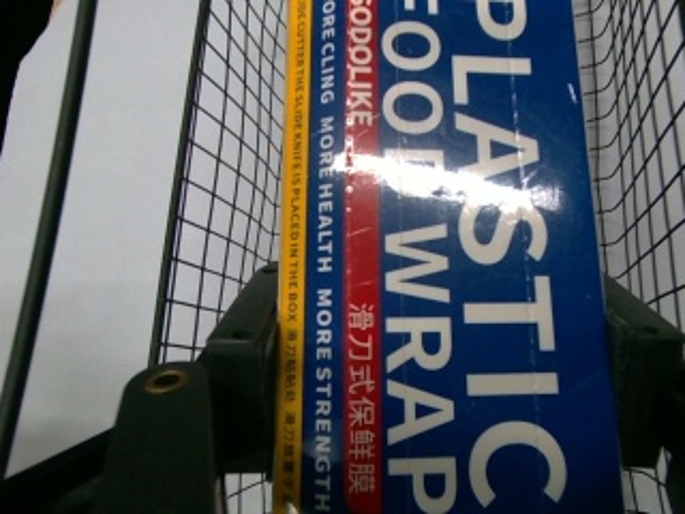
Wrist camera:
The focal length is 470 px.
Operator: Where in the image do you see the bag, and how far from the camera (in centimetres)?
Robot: I can't see the bag here.
